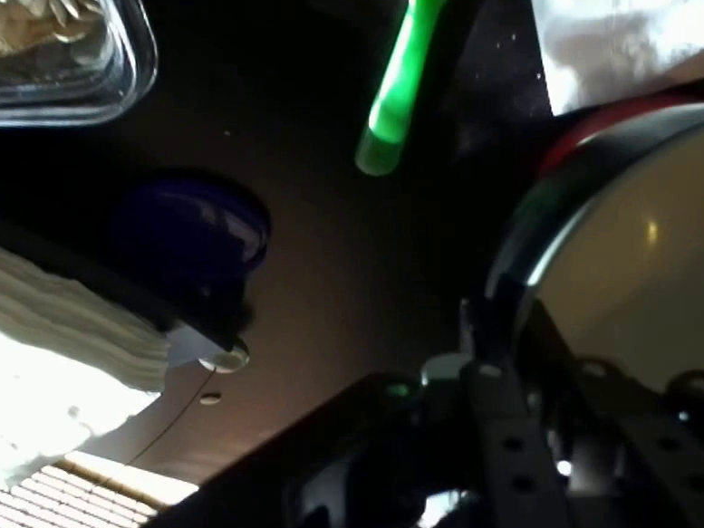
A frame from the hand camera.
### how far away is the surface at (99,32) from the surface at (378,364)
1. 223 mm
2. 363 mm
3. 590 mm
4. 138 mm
2

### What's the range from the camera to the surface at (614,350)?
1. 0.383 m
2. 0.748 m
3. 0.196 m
3

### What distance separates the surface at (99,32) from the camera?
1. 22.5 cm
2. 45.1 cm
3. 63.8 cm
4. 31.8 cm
1

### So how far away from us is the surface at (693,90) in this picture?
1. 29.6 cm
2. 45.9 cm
1

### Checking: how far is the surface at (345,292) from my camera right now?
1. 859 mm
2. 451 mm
2

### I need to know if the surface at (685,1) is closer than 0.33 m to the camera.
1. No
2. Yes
2

